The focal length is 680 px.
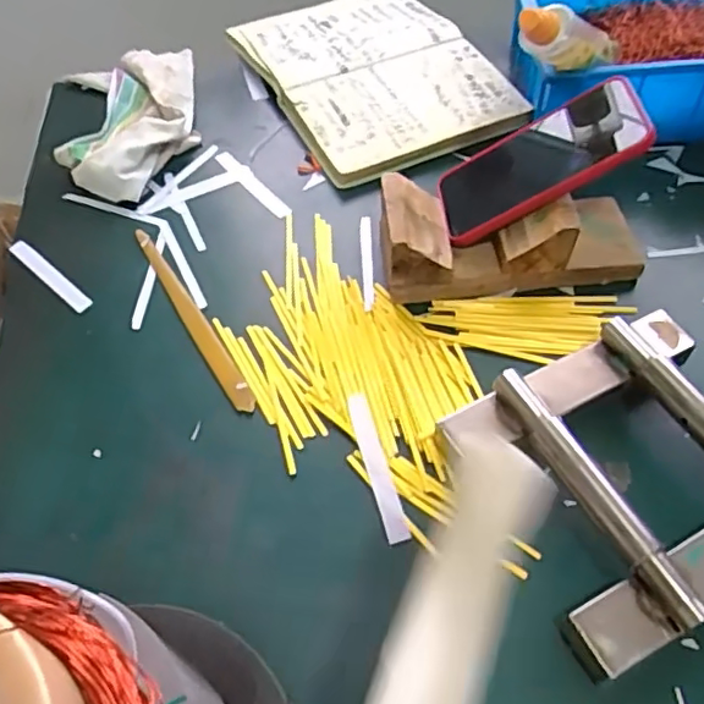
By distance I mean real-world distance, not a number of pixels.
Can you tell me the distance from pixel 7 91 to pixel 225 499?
47.20 inches

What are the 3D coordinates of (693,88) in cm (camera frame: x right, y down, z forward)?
(29.7, -22.9, 59.4)

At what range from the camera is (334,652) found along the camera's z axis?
395mm

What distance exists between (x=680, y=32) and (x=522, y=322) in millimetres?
342

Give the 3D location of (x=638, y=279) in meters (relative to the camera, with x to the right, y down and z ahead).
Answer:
(0.232, -0.059, 0.552)

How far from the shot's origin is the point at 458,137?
639mm

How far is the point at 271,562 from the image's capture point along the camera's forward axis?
42.3cm

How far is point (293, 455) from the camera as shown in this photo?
47.2 cm

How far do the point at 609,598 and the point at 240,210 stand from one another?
429 millimetres

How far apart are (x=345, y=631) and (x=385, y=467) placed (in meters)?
0.109

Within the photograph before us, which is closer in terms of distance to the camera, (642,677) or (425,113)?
(642,677)

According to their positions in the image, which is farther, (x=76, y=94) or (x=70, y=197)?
(x=76, y=94)

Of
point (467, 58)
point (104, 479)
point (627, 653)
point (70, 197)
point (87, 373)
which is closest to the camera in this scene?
point (627, 653)

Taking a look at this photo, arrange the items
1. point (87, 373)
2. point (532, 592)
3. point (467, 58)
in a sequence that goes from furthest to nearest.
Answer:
1. point (467, 58)
2. point (87, 373)
3. point (532, 592)

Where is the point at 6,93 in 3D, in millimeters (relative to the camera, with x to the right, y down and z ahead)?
(-664, -497, 1313)

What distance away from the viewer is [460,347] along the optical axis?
51.5 cm

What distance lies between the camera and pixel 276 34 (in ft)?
2.435

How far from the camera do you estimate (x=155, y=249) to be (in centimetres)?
58.5

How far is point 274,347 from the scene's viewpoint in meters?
0.525

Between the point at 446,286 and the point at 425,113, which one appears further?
the point at 425,113

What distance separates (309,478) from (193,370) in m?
0.128

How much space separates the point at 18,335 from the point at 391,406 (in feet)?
0.983

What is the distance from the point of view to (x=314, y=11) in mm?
765
